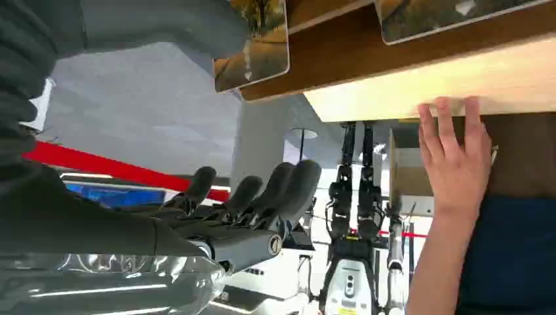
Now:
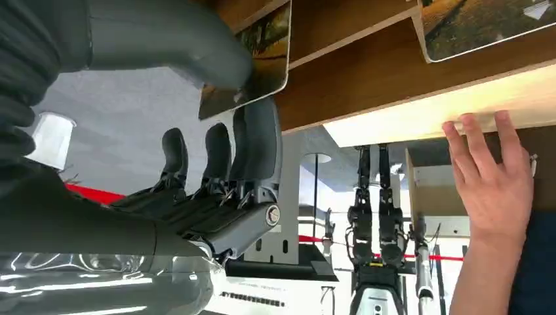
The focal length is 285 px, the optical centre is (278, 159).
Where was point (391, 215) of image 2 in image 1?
[370, 193]
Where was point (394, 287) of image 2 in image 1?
[367, 259]
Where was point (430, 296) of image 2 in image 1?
[399, 268]
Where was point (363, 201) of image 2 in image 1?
[345, 178]
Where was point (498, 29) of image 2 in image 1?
[436, 20]
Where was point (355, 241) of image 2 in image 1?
[334, 215]
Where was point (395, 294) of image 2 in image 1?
[367, 266]
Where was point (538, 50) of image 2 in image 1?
[473, 41]
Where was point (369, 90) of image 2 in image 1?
[339, 65]
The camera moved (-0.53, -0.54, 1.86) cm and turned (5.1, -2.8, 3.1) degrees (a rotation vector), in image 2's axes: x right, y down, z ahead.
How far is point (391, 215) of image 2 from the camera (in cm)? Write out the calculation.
Same point in image 1: (370, 193)
Lens distortion: small
With the camera's turn undone = (370, 193) rotated by (-5.1, 2.8, -3.1) degrees = (390, 214)
Disparity in x = 390 - 391 = -1 px, too small to triangulate
Estimated depth ≈ 185.1 cm
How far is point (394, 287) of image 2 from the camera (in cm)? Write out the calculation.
Same point in image 1: (367, 259)
Lens distortion: small
With the camera's turn undone = (367, 259) rotated by (-5.1, 2.8, -3.1) degrees = (392, 285)
Disparity in x = 392 - 394 = -2 px, too small to triangulate
Estimated depth ≈ 167.1 cm
